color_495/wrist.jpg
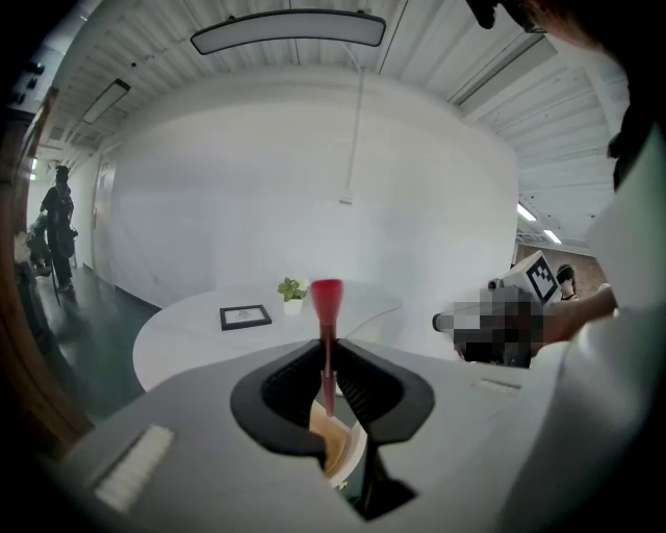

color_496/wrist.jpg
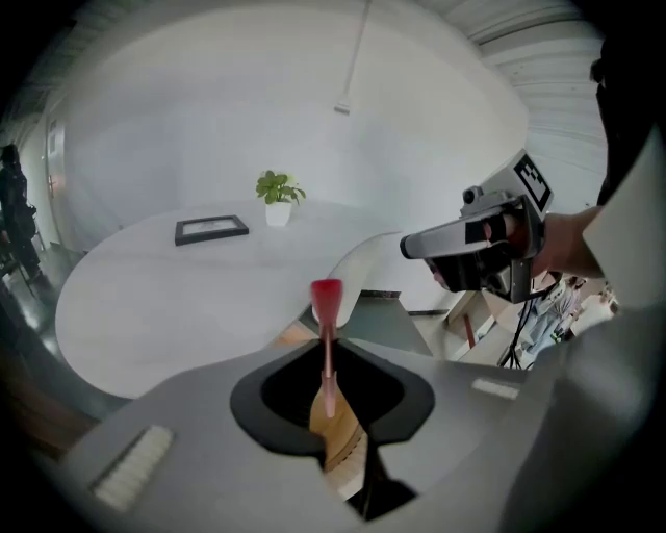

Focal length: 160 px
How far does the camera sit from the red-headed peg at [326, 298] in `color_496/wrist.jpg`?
10.5 cm.
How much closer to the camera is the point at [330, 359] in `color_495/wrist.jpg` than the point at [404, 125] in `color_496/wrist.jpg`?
64.7 cm.
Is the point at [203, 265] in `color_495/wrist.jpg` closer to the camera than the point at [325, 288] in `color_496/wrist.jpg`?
No.
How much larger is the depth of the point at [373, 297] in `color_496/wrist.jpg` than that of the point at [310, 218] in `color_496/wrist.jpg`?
96.0 cm.
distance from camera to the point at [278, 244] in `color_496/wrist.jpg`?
32.3 cm.
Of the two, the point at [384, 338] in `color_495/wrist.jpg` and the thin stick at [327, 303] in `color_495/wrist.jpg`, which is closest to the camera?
The thin stick at [327, 303] in `color_495/wrist.jpg`.
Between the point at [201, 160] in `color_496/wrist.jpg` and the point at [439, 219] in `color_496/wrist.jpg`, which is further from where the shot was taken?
The point at [439, 219] in `color_496/wrist.jpg`.
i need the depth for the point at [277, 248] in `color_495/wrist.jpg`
111.2 cm.
